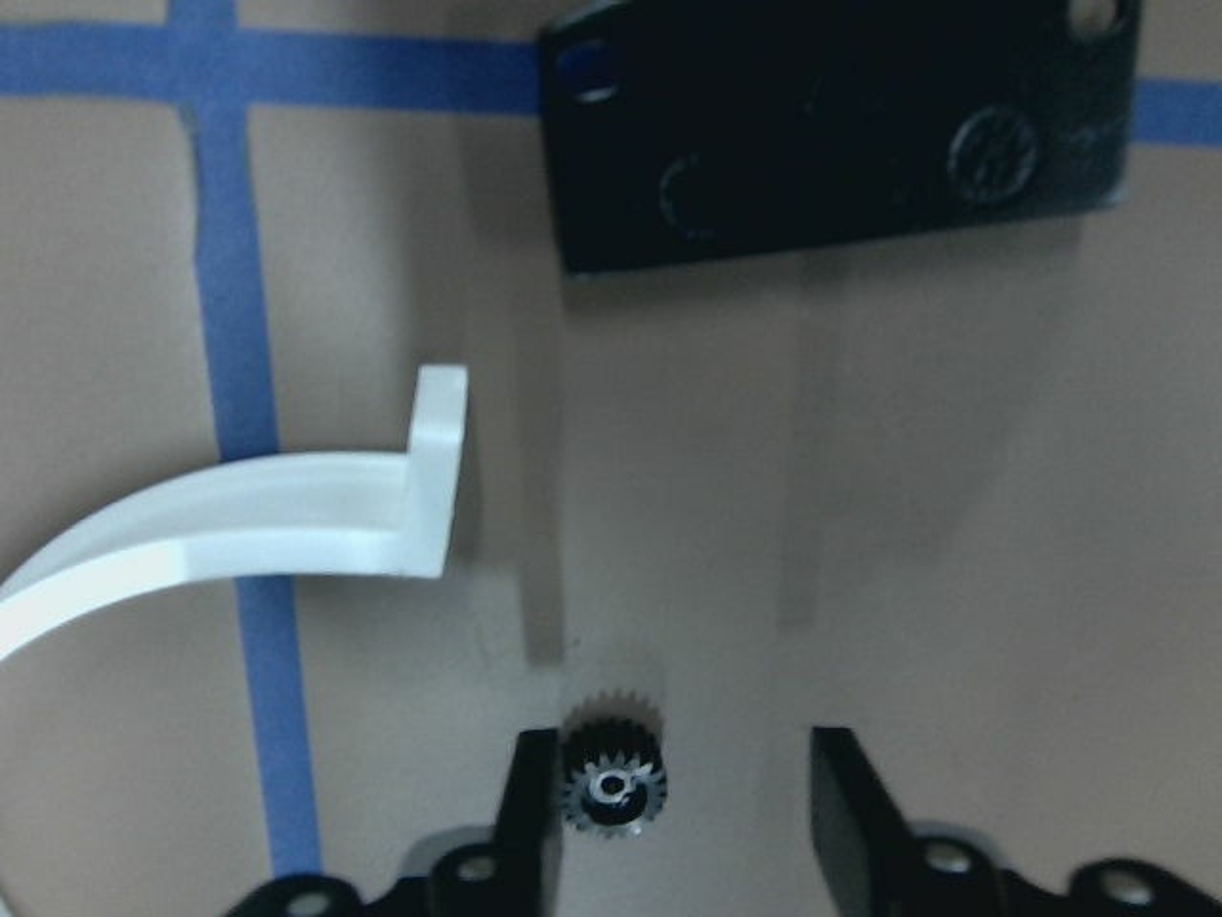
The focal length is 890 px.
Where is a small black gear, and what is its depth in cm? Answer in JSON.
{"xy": [613, 755], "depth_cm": 17.3}
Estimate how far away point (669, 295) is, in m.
0.15
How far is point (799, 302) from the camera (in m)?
0.15
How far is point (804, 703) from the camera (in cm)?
18.4
